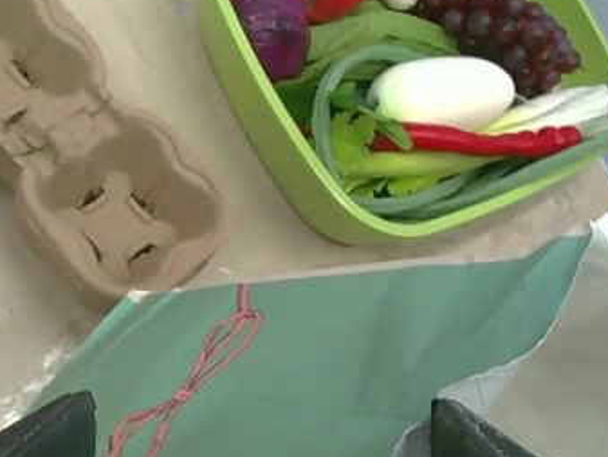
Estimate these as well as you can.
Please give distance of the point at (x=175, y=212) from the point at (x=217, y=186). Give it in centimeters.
3.4
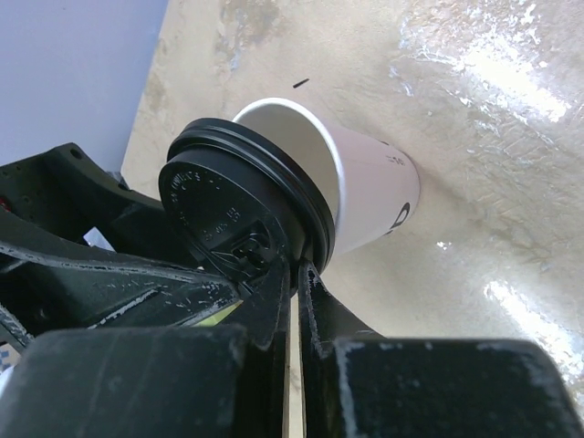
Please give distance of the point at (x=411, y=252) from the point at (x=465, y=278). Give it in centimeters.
3.8
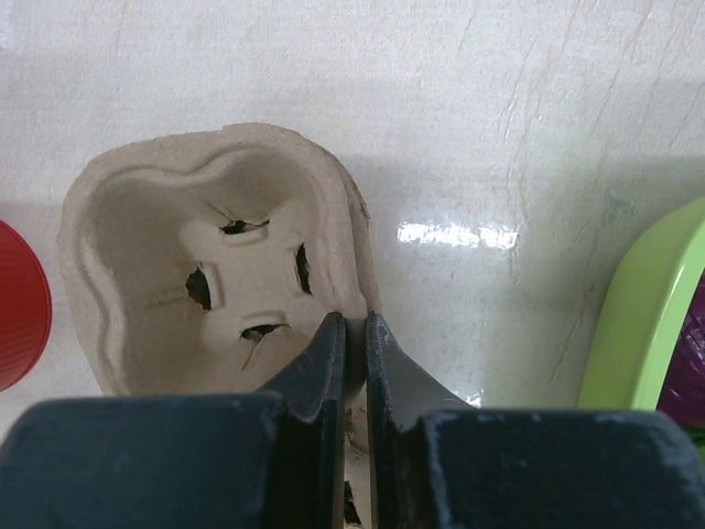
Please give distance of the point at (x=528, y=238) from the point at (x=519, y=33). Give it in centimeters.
10.0
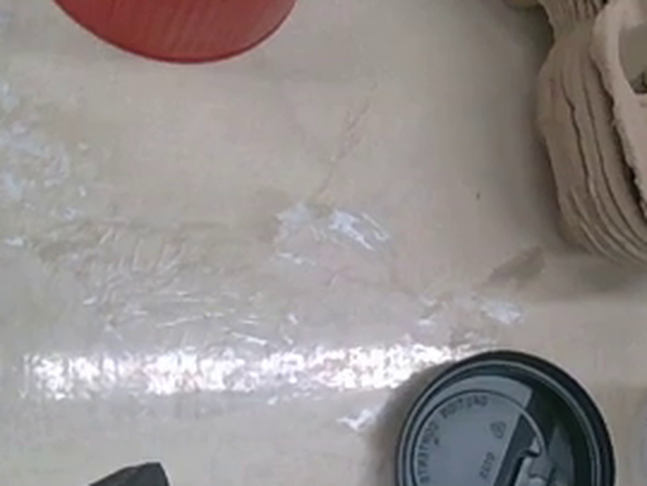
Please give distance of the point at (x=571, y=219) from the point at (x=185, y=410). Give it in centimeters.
16.2
